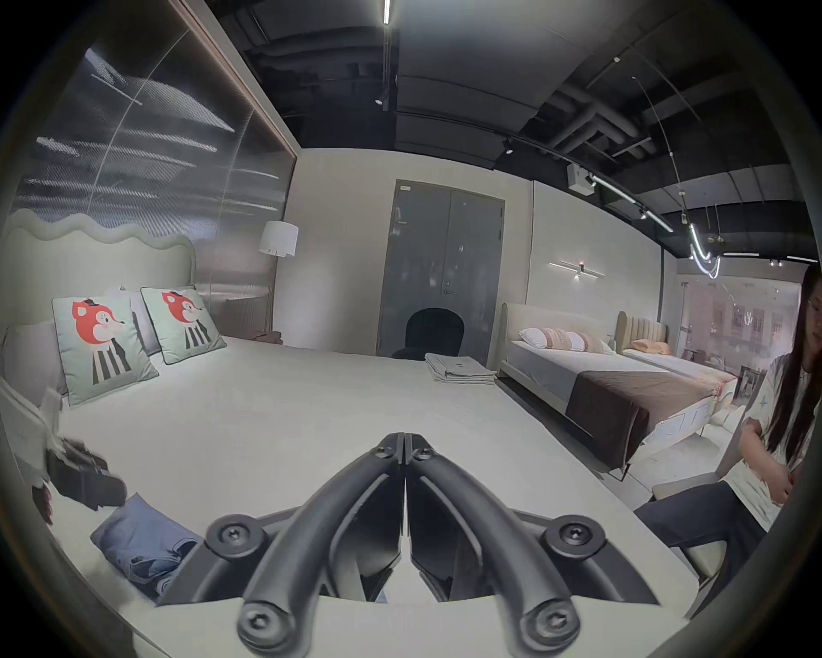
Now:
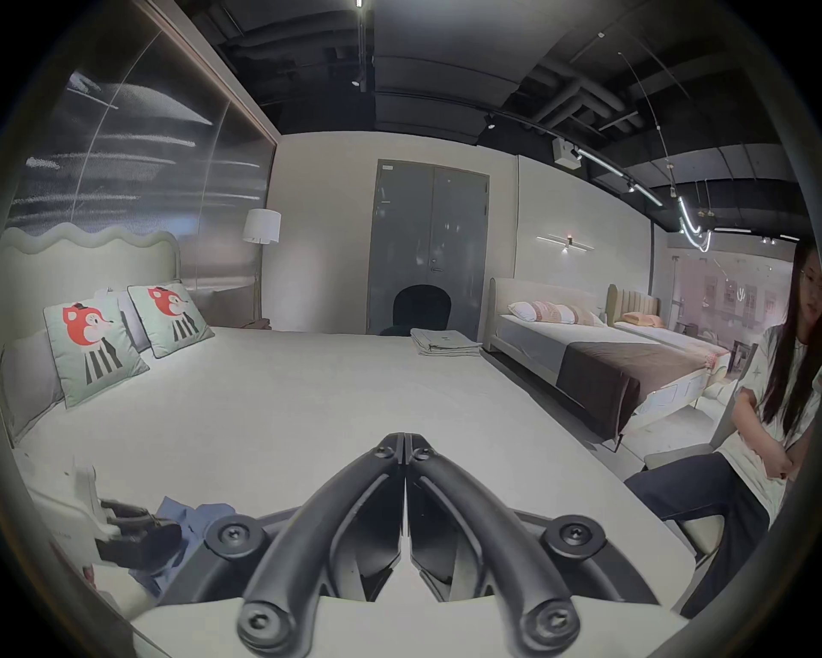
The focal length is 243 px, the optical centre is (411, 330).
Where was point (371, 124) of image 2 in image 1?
[391, 143]
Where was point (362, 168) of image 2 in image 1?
[380, 187]
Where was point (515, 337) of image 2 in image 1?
[525, 364]
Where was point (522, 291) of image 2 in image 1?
[534, 318]
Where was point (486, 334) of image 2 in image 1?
[496, 359]
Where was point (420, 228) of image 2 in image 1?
[435, 250]
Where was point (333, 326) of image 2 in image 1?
[345, 345]
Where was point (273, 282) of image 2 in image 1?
[286, 295]
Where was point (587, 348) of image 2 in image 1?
[597, 377]
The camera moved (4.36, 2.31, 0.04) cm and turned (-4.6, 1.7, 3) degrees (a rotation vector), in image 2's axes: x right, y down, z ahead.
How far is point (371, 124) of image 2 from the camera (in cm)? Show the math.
Same point in image 1: (391, 143)
Lens distortion: too large to triangulate
Depth by eye ≈ 237.6 cm
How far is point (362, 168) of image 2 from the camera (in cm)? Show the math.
Same point in image 1: (380, 187)
Lens distortion: too large to triangulate
Depth by eye ≈ 252.0 cm
